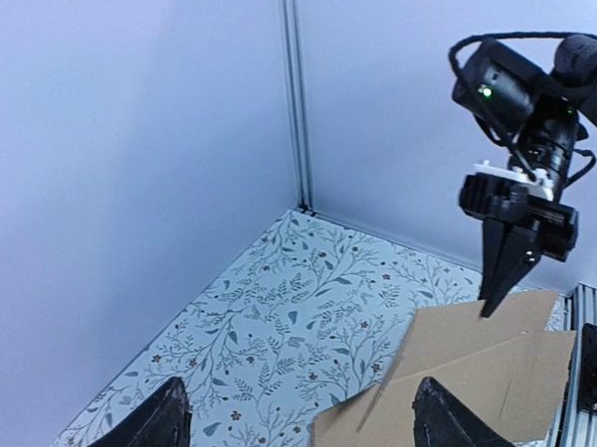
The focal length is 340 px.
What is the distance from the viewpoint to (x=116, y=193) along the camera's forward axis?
45.4 cm

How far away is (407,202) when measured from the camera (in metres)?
0.747

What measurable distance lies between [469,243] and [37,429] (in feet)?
3.113

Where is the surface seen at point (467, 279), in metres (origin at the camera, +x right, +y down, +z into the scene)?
(0.354, 0.118, 0.648)

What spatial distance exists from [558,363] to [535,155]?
0.304 m

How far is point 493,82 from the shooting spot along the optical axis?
0.729 ft

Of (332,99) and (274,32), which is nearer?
(274,32)

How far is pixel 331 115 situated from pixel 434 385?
2.325 feet

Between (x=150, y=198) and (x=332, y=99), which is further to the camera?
(x=332, y=99)

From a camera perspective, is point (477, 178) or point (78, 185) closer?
point (477, 178)

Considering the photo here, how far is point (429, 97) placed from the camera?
584mm

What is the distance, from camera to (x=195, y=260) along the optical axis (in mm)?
645

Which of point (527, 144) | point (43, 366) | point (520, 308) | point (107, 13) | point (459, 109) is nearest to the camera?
point (527, 144)

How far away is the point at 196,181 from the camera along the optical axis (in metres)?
0.588

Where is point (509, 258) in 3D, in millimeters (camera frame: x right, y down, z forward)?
(163, 27, 226)

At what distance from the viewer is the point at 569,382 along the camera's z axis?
43.2 centimetres

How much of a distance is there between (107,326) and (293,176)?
55.8 cm

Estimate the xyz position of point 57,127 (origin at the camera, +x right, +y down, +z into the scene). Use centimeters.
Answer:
(-30.5, -12.1, 34.4)

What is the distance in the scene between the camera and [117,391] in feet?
1.657

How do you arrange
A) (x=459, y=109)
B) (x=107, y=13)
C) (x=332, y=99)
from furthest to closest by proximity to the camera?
1. (x=332, y=99)
2. (x=459, y=109)
3. (x=107, y=13)

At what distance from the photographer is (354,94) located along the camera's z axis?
26.42 inches

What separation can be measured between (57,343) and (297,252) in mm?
519

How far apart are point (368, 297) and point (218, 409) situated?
1.143 feet
